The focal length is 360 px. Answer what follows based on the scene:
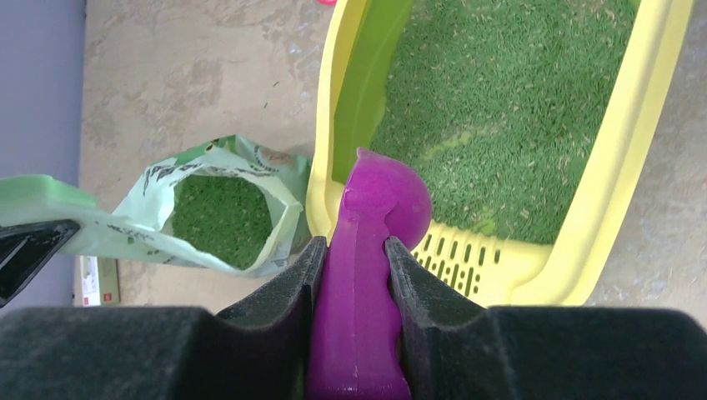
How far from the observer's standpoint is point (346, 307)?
96 mm

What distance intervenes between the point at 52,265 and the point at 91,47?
0.457 m

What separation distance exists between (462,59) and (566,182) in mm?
175

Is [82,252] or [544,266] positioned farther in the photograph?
[82,252]

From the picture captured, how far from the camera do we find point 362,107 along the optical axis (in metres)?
0.424

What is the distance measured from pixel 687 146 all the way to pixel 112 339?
0.436 metres

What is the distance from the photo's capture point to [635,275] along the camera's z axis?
1.094ft

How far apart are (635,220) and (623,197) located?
0.327 ft

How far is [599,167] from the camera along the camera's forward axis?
0.239 meters

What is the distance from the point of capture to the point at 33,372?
31mm

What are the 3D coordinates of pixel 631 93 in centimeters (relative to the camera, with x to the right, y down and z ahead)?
(16.7, -6.9, 22.0)

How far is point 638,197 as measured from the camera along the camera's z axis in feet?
1.102

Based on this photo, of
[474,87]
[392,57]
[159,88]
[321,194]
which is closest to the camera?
[321,194]

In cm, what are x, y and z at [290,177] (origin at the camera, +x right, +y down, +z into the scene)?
(-8.1, -3.3, 41.9)

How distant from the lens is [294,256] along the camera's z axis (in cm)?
42.9

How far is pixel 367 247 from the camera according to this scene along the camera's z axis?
12.6 centimetres

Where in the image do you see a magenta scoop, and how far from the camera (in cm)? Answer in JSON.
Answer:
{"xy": [367, 250], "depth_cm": 12.4}

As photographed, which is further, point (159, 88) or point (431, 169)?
point (159, 88)
